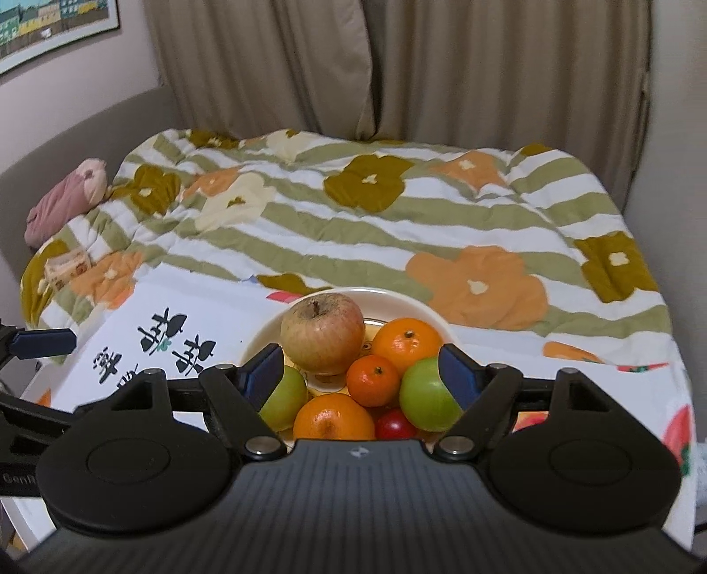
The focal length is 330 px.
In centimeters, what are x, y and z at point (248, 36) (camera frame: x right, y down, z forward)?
(-45.3, -97.9, 106.2)

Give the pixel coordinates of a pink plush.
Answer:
(66,199)

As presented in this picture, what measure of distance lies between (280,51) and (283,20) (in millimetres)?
142

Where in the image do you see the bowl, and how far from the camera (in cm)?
(400, 298), 31.5 cm

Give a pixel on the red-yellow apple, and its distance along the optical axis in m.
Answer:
[323, 334], 0.255 m

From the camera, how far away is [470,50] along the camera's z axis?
0.92 m

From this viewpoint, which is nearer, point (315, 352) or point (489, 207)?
point (315, 352)

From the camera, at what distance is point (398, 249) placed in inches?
27.89

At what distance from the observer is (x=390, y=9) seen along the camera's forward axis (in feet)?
2.78

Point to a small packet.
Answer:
(66, 265)

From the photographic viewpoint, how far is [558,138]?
1.01m

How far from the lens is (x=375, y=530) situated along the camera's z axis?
0.04m

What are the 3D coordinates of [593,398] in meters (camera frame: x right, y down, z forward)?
(0.064, 0.035, 0.068)

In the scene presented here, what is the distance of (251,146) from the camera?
53.03 inches

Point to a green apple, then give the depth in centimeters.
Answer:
[427,395], 20.5 centimeters

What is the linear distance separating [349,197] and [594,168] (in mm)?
993

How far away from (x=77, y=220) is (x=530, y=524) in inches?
49.10

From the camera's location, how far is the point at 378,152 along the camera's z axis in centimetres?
99.6

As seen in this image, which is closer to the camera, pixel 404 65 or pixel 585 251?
pixel 585 251

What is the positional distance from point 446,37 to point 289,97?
2.184ft

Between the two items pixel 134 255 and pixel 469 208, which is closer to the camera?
pixel 469 208

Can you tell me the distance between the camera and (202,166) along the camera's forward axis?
3.765ft
